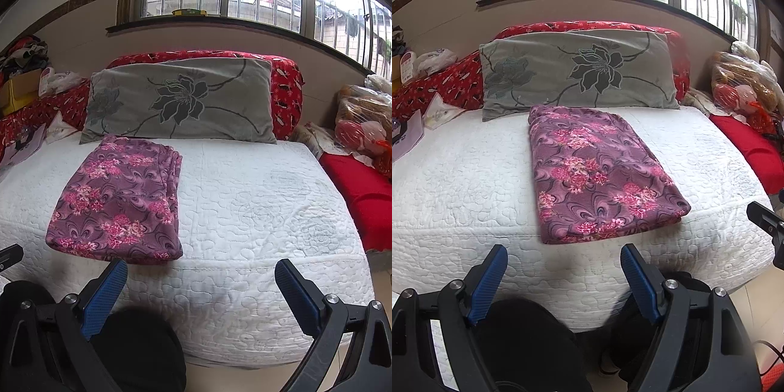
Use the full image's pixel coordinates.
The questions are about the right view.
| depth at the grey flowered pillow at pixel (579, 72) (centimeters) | 43.8 |
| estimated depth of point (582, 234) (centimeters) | 20.7 |
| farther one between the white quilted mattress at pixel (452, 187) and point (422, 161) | point (422, 161) |
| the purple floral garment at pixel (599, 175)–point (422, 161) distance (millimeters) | 417 |
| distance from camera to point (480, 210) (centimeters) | 23.8 |
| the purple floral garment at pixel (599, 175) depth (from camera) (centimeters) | 25.2 |
